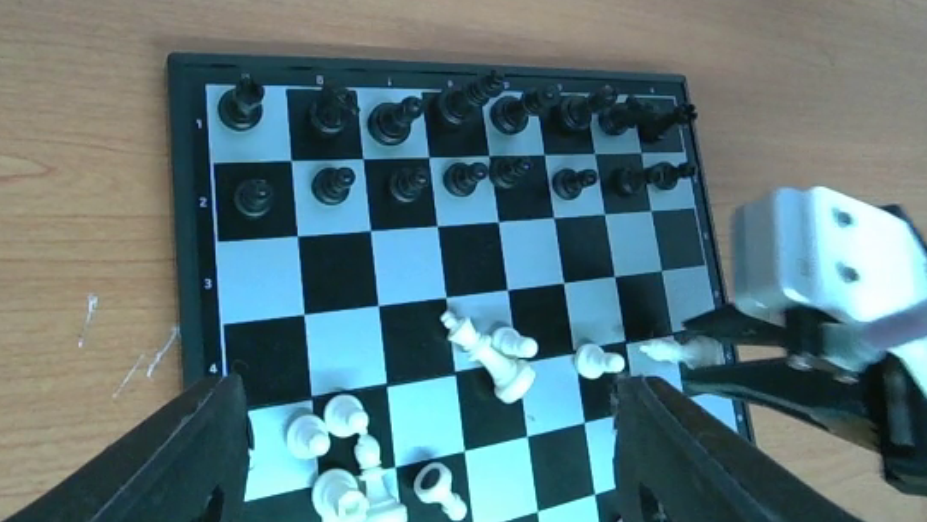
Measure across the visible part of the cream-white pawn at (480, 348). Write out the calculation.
True size ≈ 4.7 cm
Edges: (445, 312), (524, 392)
Size in pixels = √((524 − 445)² + (392 − 312)²) = 112 px
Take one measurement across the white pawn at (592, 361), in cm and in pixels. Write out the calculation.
True size ≈ 2.2 cm
Edges: (575, 361), (623, 361)
Size in pixels = 623 − 575 = 48 px
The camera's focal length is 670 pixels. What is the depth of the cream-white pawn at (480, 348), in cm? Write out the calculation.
Depth = focal length × true size ÷ size in pixels = 670 × 4.7 ÷ 112 = 28.1 cm
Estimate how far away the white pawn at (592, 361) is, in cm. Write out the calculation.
Depth = focal length × true size ÷ size in pixels = 670 × 2.2 ÷ 48 = 30.7 cm
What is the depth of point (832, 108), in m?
0.46
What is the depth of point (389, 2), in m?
0.33
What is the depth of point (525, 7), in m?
0.37
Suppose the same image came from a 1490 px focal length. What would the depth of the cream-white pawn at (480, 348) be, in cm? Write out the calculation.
Depth = focal length × true size ÷ size in pixels = 1490 × 4.7 ÷ 112 = 62.5 cm
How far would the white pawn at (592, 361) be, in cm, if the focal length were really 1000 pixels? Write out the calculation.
Depth = focal length × true size ÷ size in pixels = 1000 × 2.2 ÷ 48 = 45.8 cm
